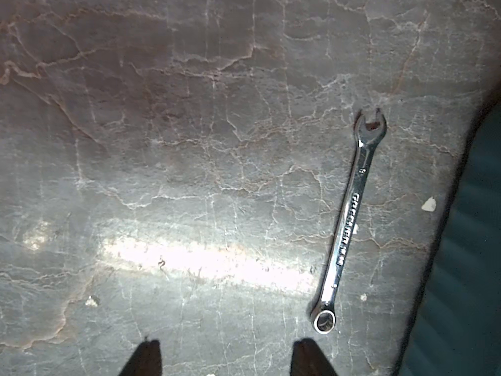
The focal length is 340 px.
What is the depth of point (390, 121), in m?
0.179
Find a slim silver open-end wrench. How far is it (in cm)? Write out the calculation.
Location: (371, 131)
Edge pixels: (316, 331), (372, 122)
Size in pixels = sqrt((372 - 316)^2 + (331 - 122)^2) = 216 px
Actual size: about 11.7 cm
Depth = focal length * actual size / size in pixels = 340 * 11.7 / 216 = 18.4 cm
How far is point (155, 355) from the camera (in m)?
0.090
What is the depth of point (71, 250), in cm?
16.4
